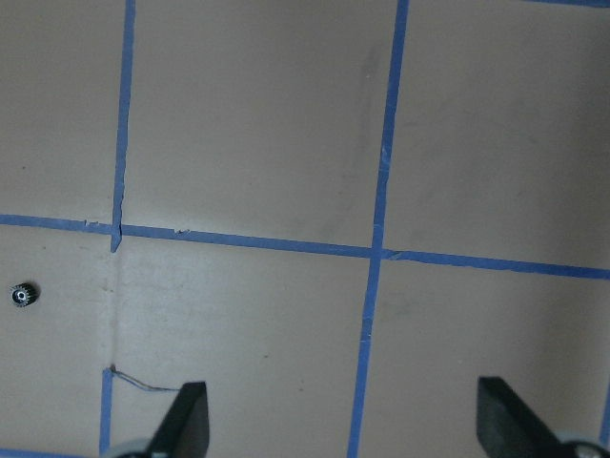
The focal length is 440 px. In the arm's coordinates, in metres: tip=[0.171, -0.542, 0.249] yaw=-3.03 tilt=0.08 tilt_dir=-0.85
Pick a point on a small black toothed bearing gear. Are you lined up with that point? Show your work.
Small black toothed bearing gear: pixel (24, 293)
Spot straight below the gripper: (333, 283)
Gap right in the picture ≈ -0.292 m
Gap up in the picture ≈ -0.004 m
Picture right, in the arm's axes = (cos(yaw), sin(yaw)) = (cos(-3.03), sin(-3.03)) = (-0.994, -0.111)
Picture up, in the arm's axes = (-sin(yaw), cos(yaw)) = (0.111, -0.994)
Move = gap right × picture right + gap up × picture up = -0.292 × (-0.994, -0.111) + (-0.004) × (0.111, -0.994) = (0.290, 0.036) m
New position = tip + move = (0.171, -0.542) + (0.290, 0.036) = (0.461, -0.506) m
Length of the move = √(0.290² + 0.036²) = 0.292 m
Lined up (within 0.02 m)? 0.292 ≥ 0.02, so no
